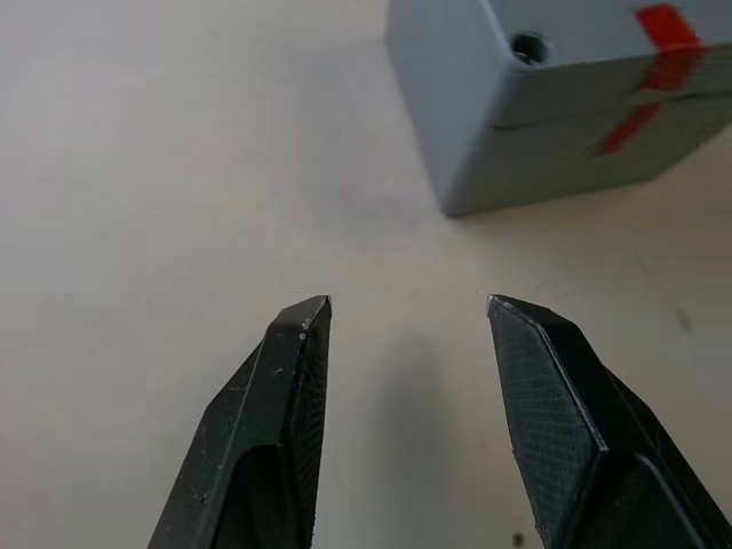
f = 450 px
Prompt: Is it the point at (397, 262) or the point at (300, 444) that's farther from the camera?
Response: point at (397, 262)

Prompt: how far between the point at (383, 217) and the point at (300, 444)
I need it in centimeters. Digits only.
Response: 7.8

Prompt: What's the distance to the point at (383, 217) from the camera position in centimeters? Digits only.
Response: 12.9

Prompt: Camera-to-point at (612, 177) range in centimeters? Digits only.
Response: 13.0

Prompt: What's the depth to the point at (241, 384) in centimeters? Digits only.
Response: 6.7

Prompt: I want to know how far the point at (629, 34) is from the camera. I need it in centimeters. Digits only.
Response: 8.3

Prompt: Camera-to-point at (523, 390) range in centimeters? Digits only.
Response: 7.9

